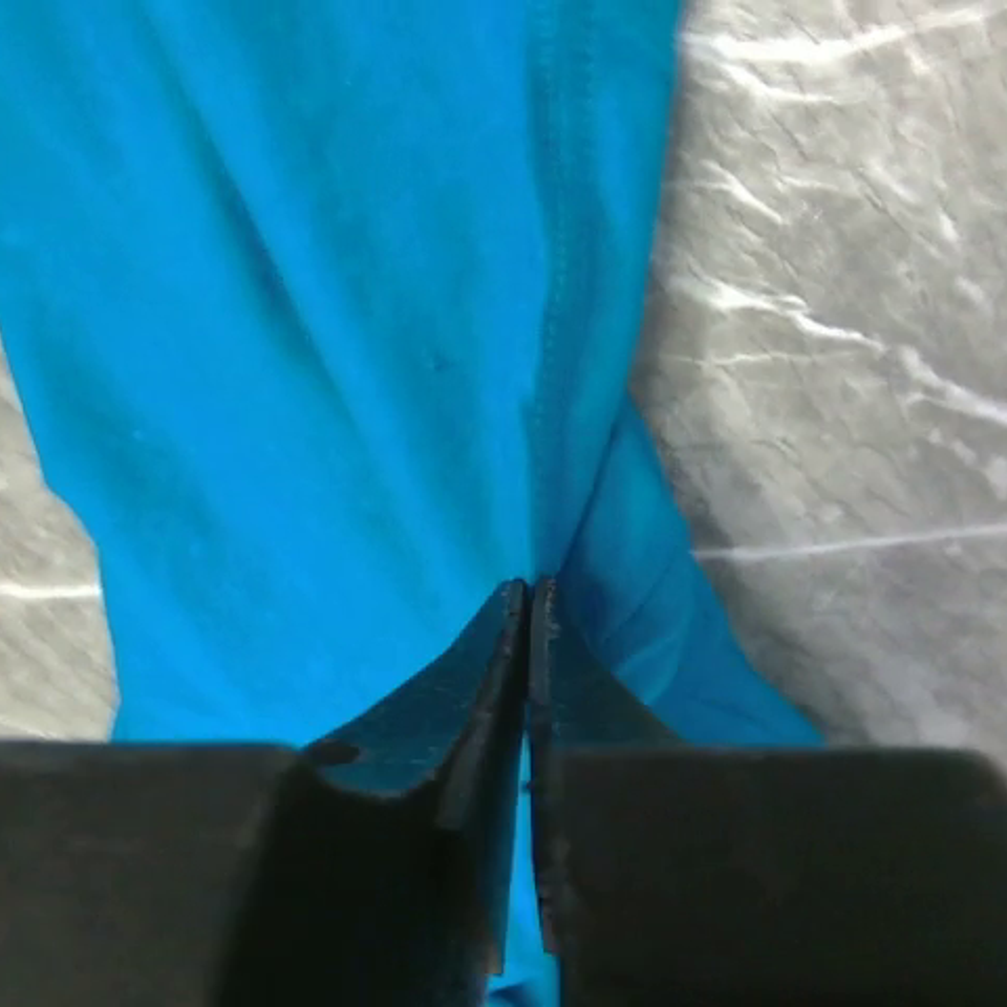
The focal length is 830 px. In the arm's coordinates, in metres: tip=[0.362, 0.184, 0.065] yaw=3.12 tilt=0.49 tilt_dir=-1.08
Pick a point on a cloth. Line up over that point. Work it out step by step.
Cloth: at (313, 252)
Where the gripper would land: (564, 541)
Error right in the picture ~ -0.054 m
Error up in the picture ~ 0.054 m
Picture right, in the arm's axes = (cos(yaw), sin(yaw)) = (cos(3.12), sin(3.12)) = (-1.000, 0.022)
Picture up, in the arm's axes = (-sin(yaw), cos(yaw)) = (-0.022, -1.000)
Move = error right * picture right + error up * picture up = -0.054 * (-1.000, 0.022) + 0.054 * (-0.022, -1.000) = (0.053, -0.055) m
Target = tip + move = (0.362, 0.184) + (0.053, -0.055) = (0.415, 0.129) m
Distance to move = sqrt(0.053**2 + (-0.055)**2) = 0.076 m
Lined up to begin with (within 0.02 m)? 0.076 >= 0.02, so no
